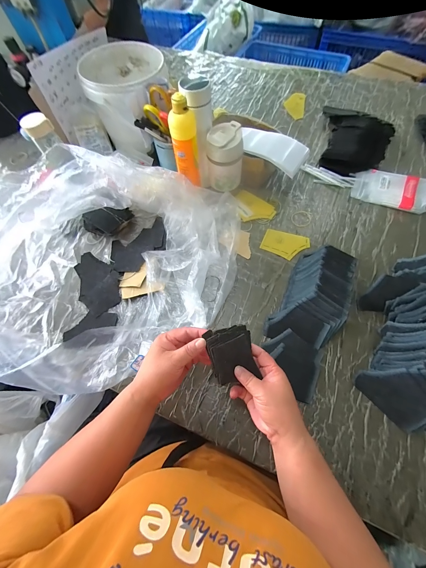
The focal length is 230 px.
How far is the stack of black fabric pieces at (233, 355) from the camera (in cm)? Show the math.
Endpoints: (224, 328), (239, 383)
Actual span ≈ 8.6 cm
Apparent span = √((239 - 224)² + (383 - 328)²) = 57 px
Distance = focal length × actual span / apparent span = 230 × 8.6 / 57 = 34.7 cm
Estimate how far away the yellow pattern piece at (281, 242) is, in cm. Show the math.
Endpoints: (263, 237), (309, 248)
Actual span ≈ 11.2 cm
Apparent span = √((309 - 263)² + (248 - 237)²) = 47 px
Distance = focal length × actual span / apparent span = 230 × 11.2 / 47 = 54.8 cm
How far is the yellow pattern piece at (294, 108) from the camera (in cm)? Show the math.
Endpoints: (295, 92), (295, 120)
Actual span ≈ 9.5 cm
Apparent span = 120 - 92 = 28 px
Distance = focal length × actual span / apparent span = 230 × 9.5 / 28 = 78.0 cm
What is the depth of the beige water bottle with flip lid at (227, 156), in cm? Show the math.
Endpoints: (223, 122), (227, 192)
Actual span ≈ 16.8 cm
Apparent span = √((227 - 223)² + (192 - 122)²) = 70 px
Distance = focal length × actual span / apparent span = 230 × 16.8 / 70 = 55.2 cm
